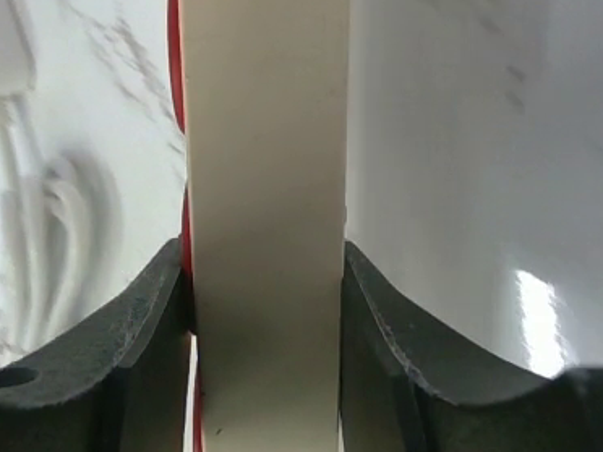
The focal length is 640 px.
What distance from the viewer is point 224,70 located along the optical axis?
104 millimetres

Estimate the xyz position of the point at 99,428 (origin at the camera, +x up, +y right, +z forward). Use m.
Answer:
(-0.021, -0.021, 0.065)

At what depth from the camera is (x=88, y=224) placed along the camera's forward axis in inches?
9.71

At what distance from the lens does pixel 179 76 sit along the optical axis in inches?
4.45

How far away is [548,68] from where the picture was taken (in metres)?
0.132

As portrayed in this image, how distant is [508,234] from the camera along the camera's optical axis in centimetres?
15.0

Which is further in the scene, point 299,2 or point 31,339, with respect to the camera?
point 31,339

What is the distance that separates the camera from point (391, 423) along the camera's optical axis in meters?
0.076

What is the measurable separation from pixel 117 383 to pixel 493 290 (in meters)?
0.108

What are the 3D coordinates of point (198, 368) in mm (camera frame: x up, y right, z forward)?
(-28, -20, 126)

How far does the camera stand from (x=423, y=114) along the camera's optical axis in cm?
15.3

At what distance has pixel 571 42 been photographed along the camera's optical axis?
0.127 meters

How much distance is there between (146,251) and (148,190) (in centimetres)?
2.6

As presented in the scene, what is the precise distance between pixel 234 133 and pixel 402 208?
0.069m

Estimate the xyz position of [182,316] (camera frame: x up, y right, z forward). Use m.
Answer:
(-0.017, -0.022, 0.118)

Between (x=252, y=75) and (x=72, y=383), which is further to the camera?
(x=252, y=75)

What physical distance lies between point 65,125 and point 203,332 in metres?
0.163

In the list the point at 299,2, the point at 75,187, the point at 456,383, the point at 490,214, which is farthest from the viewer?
the point at 75,187

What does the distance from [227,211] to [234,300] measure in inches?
0.71

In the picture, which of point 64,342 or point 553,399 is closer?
point 553,399

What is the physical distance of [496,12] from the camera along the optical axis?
134 mm

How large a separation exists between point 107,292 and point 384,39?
0.572ft

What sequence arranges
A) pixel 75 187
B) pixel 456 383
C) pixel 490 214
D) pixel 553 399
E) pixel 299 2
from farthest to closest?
pixel 75 187 → pixel 490 214 → pixel 299 2 → pixel 456 383 → pixel 553 399
